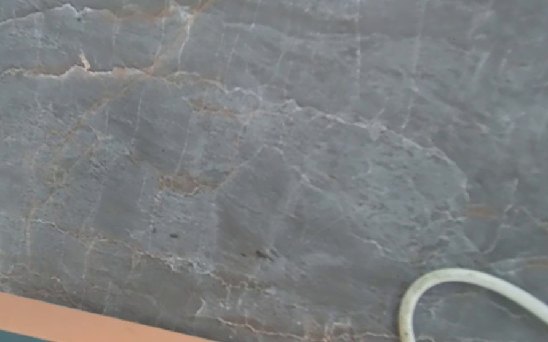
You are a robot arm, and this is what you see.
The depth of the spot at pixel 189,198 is 14 cm.
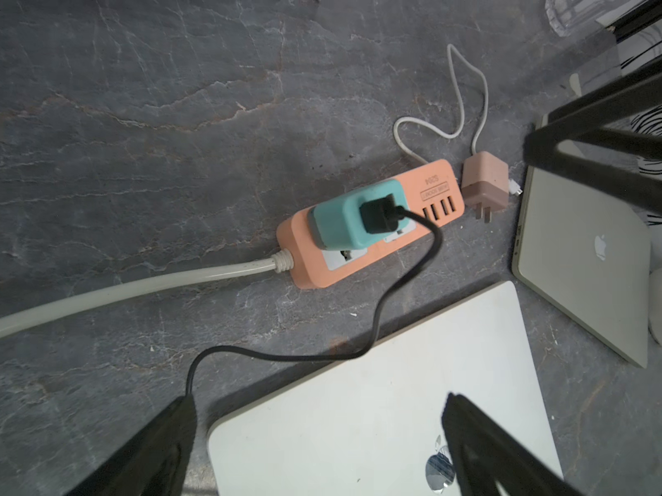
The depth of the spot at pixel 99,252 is 15 cm.
